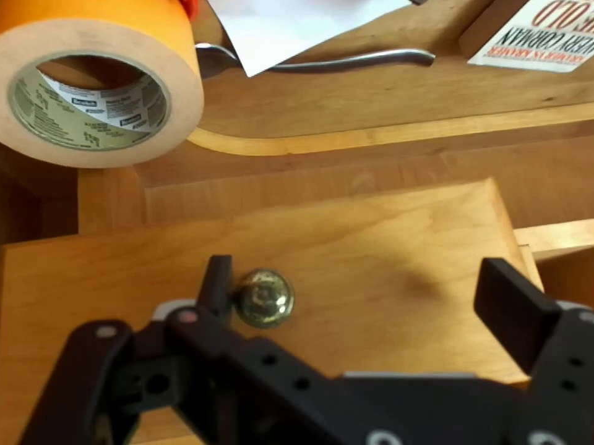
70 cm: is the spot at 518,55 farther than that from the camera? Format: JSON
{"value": false}
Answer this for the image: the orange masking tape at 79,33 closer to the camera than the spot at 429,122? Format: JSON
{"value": true}
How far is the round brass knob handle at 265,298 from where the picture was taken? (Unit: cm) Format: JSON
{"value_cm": 16.7}
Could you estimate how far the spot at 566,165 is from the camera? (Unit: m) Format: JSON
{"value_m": 0.501}
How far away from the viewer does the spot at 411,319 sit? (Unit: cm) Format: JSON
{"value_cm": 18.0}
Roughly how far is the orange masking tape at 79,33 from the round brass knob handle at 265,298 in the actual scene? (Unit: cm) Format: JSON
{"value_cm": 14.1}
